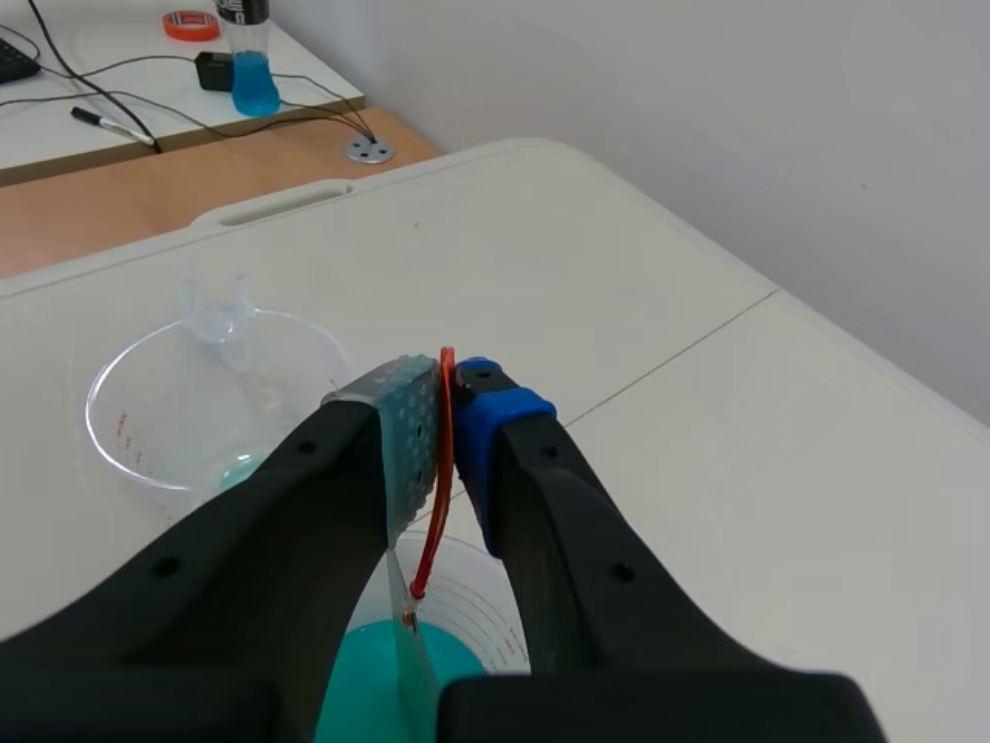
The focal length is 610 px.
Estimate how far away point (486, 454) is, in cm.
10.3
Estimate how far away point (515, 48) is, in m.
0.740
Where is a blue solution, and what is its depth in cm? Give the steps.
Position in the image: (256, 93)
Edge pixels: (234, 83), (274, 83)
Span in the image = 274 - 234 = 40 px
True span ~ 5.8 cm
Depth = focal length * true span / span in the image = 610 * 5.8 / 40 = 88.5 cm
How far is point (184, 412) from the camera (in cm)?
26.4
